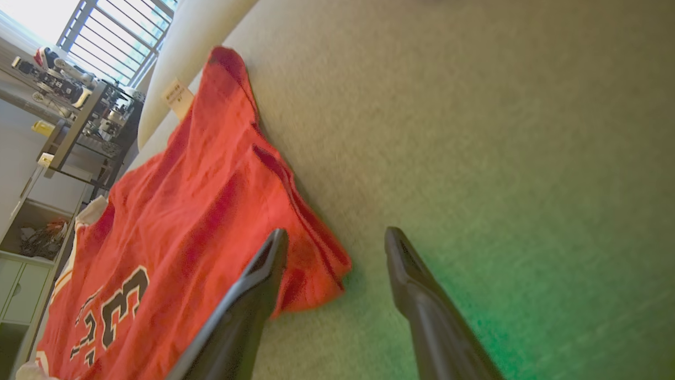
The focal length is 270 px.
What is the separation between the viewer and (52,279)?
167.0cm

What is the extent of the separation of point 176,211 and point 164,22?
11.878 ft

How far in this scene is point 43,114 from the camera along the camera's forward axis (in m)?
2.343

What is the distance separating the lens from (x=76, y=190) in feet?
6.885

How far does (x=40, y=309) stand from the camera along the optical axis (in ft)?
5.140

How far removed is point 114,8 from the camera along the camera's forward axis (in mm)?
2567

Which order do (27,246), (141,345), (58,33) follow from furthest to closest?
1. (58,33)
2. (27,246)
3. (141,345)

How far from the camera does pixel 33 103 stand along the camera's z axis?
231.4 centimetres

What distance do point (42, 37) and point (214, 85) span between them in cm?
398.4

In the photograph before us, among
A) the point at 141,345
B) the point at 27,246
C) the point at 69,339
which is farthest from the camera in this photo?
the point at 27,246

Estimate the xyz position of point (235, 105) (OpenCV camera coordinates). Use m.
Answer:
(-0.079, -0.066, 0.208)

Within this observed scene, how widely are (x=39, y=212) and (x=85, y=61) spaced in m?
1.831

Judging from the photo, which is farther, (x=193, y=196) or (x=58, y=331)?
(x=58, y=331)

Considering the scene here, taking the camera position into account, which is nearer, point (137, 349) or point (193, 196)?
point (137, 349)

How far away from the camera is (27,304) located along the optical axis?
1.545 metres

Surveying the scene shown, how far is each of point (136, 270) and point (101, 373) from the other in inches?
2.83

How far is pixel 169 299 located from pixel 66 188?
2.808 metres

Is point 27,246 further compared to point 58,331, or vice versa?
point 27,246

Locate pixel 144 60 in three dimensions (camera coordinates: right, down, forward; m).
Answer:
(-2.174, -1.459, 2.937)

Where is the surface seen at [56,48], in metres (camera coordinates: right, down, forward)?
(-2.890, -1.455, 2.567)

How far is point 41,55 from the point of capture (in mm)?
2335

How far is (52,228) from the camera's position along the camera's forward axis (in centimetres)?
193.2

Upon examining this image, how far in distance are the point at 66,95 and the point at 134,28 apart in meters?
1.160
